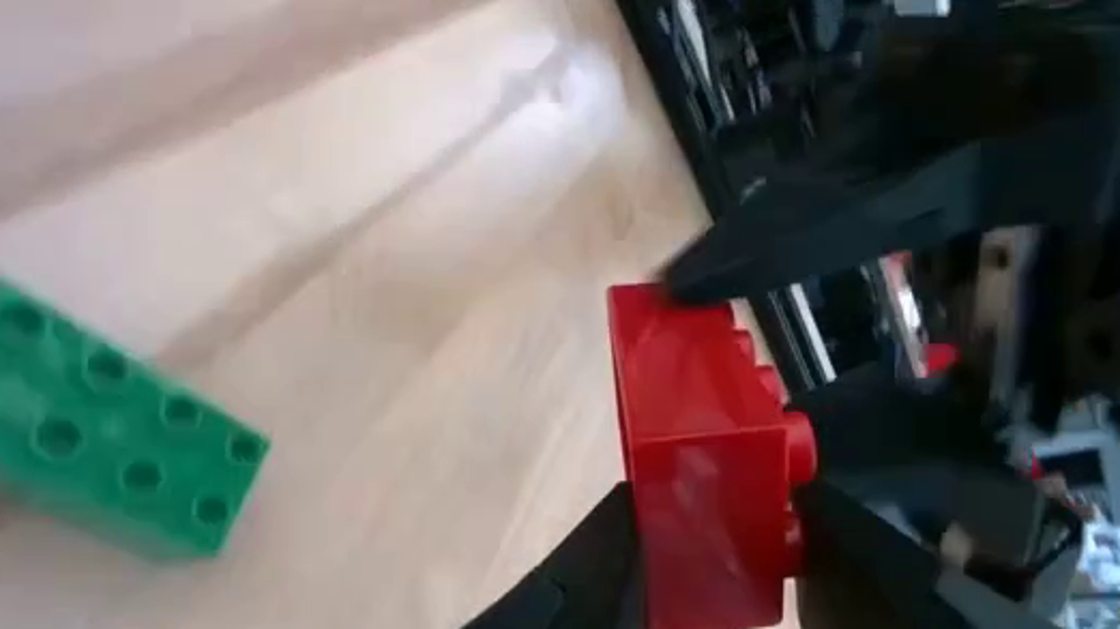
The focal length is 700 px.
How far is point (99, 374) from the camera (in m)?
0.140
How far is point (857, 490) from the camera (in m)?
0.158
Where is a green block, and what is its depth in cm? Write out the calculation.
Pixel: (86, 436)
Endpoints: (44, 505), (123, 356)
Span in pixels = sqrt((123 - 44)^2 + (505 - 356)^2) = 169 px
Physical span: about 3.3 cm
Distance = focal length * physical span / span in pixels = 700 * 3.3 / 169 = 13.7 cm
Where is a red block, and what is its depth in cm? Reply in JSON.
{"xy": [715, 443], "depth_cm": 8.7}
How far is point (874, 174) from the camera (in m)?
0.134
